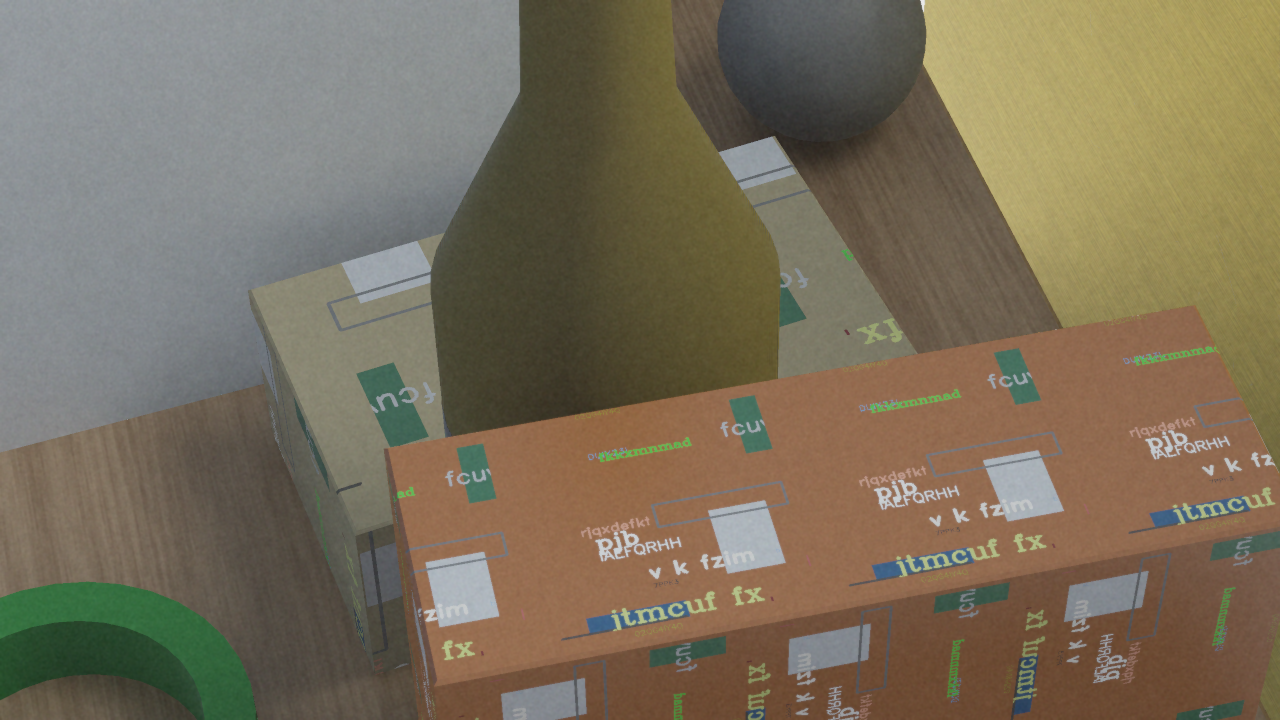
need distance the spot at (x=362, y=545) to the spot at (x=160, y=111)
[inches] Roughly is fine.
~5 inches

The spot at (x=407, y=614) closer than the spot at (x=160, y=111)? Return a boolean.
true

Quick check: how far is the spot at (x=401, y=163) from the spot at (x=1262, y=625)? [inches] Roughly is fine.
~13 inches

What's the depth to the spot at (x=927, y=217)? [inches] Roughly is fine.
~35 inches

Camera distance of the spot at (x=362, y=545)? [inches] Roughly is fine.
~28 inches

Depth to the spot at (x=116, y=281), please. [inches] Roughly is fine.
~31 inches

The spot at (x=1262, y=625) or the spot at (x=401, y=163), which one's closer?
the spot at (x=1262, y=625)

